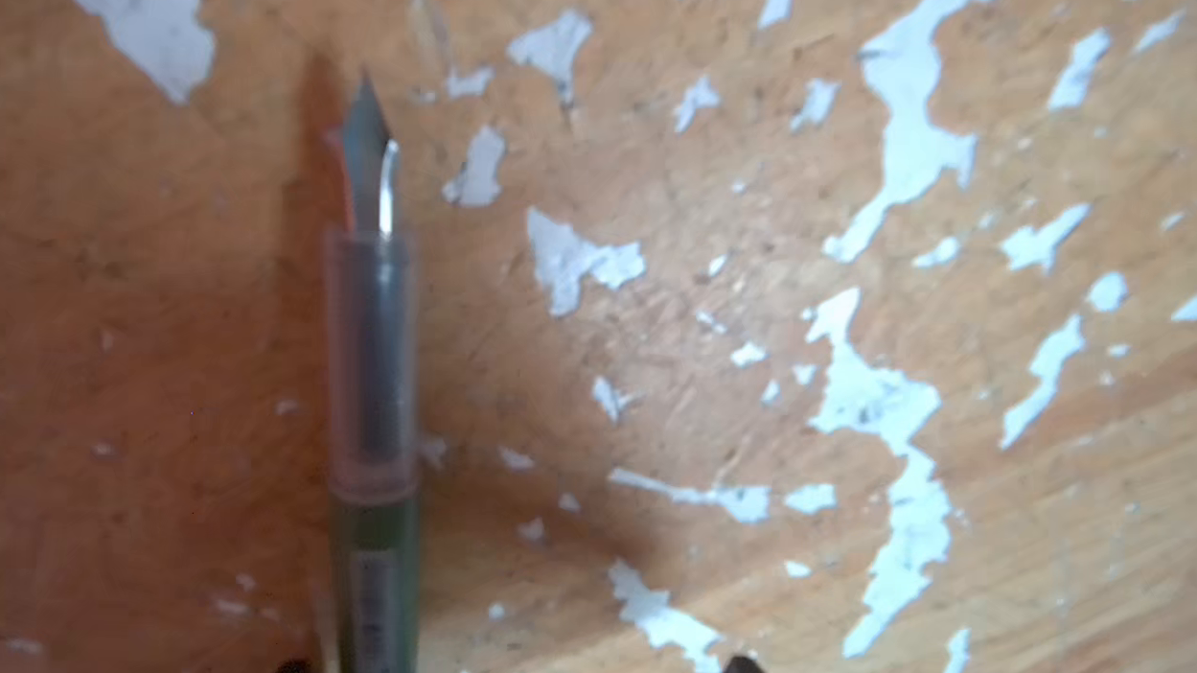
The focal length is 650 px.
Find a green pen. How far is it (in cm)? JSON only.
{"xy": [365, 252], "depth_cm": 7.5}
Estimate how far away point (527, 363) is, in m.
0.087
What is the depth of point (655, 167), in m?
0.081
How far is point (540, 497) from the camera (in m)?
0.095
